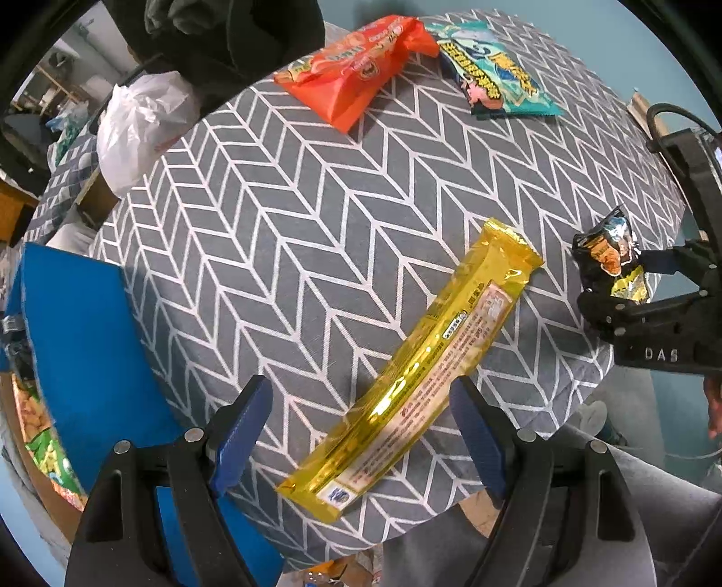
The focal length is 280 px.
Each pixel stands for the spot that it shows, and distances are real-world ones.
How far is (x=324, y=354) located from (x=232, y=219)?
114 millimetres

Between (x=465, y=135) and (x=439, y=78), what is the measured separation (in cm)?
7.0

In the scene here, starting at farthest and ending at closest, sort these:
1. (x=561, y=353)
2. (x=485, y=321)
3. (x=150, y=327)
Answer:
(x=150, y=327), (x=561, y=353), (x=485, y=321)

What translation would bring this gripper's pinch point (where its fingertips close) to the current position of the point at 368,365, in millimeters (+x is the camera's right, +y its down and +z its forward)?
(5, 2, 32)

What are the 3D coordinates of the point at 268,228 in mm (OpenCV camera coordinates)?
(-61, -50, 173)

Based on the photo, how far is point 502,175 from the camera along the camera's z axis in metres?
0.165

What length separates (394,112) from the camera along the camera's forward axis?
0.572ft

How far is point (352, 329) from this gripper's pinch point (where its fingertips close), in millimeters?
39

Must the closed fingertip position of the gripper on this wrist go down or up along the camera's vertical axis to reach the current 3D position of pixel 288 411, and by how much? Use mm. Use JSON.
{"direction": "down", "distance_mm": 34}

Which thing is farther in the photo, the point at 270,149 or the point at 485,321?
the point at 270,149

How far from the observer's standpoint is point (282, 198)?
0.174 m

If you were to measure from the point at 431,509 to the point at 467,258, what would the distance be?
16.9cm

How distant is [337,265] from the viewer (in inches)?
6.61

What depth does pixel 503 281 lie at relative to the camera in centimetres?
13.2

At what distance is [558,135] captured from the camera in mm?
163

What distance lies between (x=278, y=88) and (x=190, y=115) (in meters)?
0.349

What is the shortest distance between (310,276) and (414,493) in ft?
0.524

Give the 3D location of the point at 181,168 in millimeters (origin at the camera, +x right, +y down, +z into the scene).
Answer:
(-157, -119, 185)

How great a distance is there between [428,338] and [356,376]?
0.174 feet

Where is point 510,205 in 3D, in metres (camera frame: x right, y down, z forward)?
(0.104, -0.068, 0.163)

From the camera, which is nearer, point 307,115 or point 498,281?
point 498,281

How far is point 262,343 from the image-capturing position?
168 mm

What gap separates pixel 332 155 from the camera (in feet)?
0.572

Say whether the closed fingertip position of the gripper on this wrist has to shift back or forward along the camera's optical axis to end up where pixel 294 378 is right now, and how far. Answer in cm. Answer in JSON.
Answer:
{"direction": "forward", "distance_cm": 3.4}

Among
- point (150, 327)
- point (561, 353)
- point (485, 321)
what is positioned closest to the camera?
point (485, 321)

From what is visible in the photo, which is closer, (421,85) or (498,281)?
(498,281)

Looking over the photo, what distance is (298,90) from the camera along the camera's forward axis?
0.163 meters
